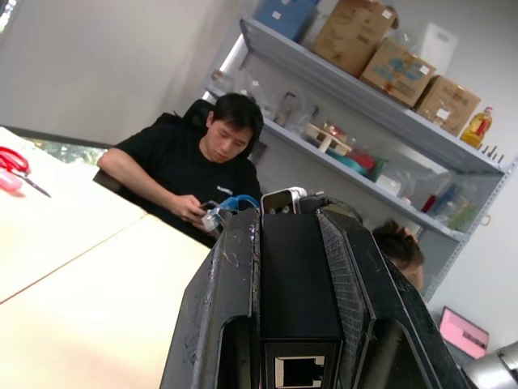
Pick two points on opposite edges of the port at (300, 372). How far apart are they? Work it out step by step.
True span ~ 1.1 cm
Opposite edges: (275, 372), (323, 372)
Span in pixels = 323 - 275 = 48 px
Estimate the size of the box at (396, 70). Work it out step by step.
True span ~ 26.5 cm
Opposite edges: (373, 57), (425, 88)
Span in pixels = sqrt((425 - 373)**2 + (88 - 57)**2) = 61 px
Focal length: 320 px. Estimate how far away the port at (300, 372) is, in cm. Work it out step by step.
Distance from the camera = focal length * true span / span in pixels = 320 * 1.1 / 48 = 7.3 cm
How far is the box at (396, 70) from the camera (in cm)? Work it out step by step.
Distance from the camera = focal length * true span / span in pixels = 320 * 26.5 / 61 = 139.0 cm
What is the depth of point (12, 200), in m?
0.471
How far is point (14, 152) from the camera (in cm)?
57.1
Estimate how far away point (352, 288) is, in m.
0.065
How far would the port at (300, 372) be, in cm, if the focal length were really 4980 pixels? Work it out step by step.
Distance from the camera = focal length * true span / span in pixels = 4980 * 1.1 / 48 = 114.1 cm
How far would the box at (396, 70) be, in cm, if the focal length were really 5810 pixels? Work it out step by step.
Distance from the camera = focal length * true span / span in pixels = 5810 * 26.5 / 61 = 2524.0 cm
